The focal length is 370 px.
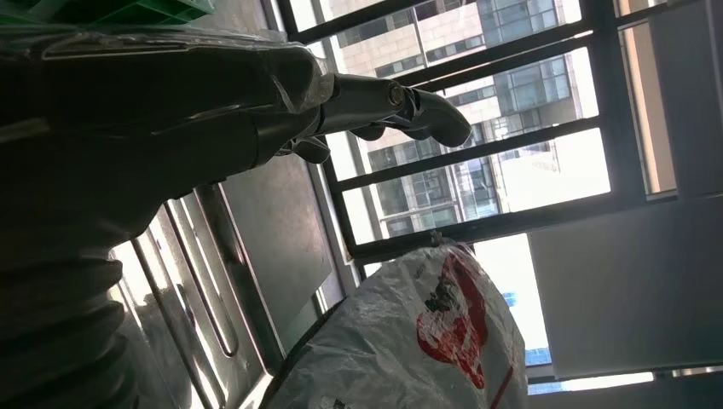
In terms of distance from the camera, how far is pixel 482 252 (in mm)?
2758
